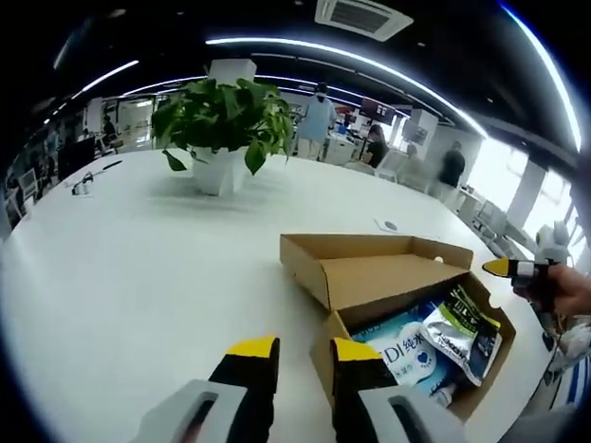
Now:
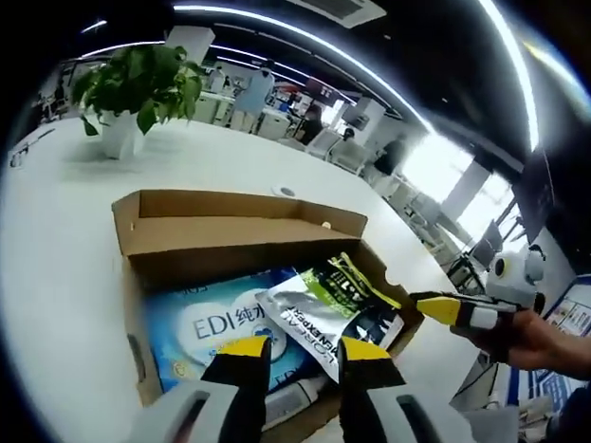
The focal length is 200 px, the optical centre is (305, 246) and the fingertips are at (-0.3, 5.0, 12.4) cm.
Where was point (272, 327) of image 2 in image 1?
[427, 351]
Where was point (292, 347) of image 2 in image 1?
[440, 364]
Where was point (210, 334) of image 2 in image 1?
[388, 362]
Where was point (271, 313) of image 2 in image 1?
[430, 340]
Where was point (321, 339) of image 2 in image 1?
[460, 354]
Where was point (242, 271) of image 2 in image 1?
[401, 309]
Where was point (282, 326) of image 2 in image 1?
[438, 349]
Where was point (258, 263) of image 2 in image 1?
[412, 301]
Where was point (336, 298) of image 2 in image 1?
[461, 323]
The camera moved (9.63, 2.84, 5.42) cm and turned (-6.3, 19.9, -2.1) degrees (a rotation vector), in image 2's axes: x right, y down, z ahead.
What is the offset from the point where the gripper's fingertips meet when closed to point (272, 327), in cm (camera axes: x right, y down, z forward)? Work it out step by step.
Match in image 1: (427, 351)
Lens distortion: too large to triangulate
Depth ≈ 17.2 cm
Right of the camera ≈ -3.0 cm
Down from the camera ≈ 7.5 cm
Offset = (right, down, depth) - fingertips = (-3.0, 7.5, 17.2) - (-0.3, 5.0, 12.4) = (-2.7, 2.5, 4.8) cm
Is that point where the fingertips would close? no
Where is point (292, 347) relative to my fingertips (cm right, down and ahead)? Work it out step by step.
Match in image 1: (440, 364)
Lens distortion: too large to triangulate
Depth ≈ 16.6 cm
Right of the camera ≈ -1.1 cm
Down from the camera ≈ 9.3 cm
Offset = (right, down, depth) - fingertips = (-1.1, 9.3, 16.6) - (-0.3, 5.0, 12.4) = (-0.8, 4.3, 4.2) cm
Is that point where the fingertips would close? no
